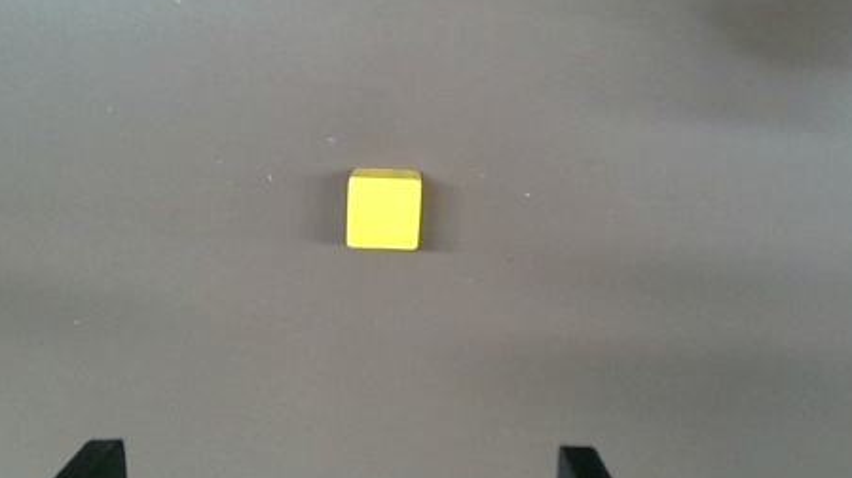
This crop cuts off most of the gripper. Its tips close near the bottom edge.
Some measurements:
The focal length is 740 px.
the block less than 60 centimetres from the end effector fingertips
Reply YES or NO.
YES.
